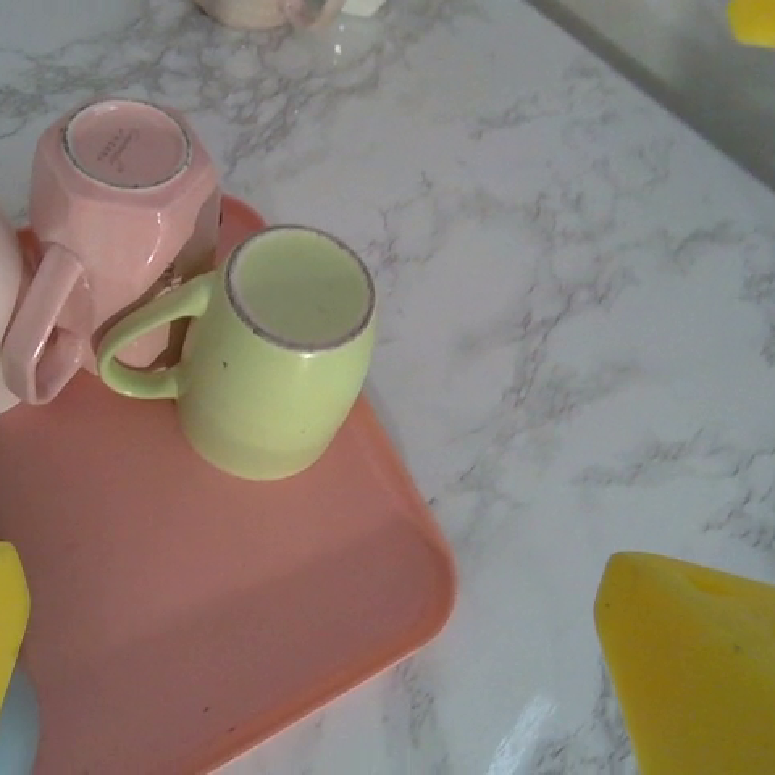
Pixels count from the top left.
Operator: To slide the pale green ceramic mug at (x=267, y=378) toward the pink mug at (x=123, y=201), which way should I push it, left or right, from the camera's view?
Robot: left
Operator: Cutting the photo along a vertical line between the pink mug at (x=123, y=201) and the pale green ceramic mug at (x=267, y=378), which half, right or left, would the pale green ceramic mug at (x=267, y=378) end up in?
Robot: right
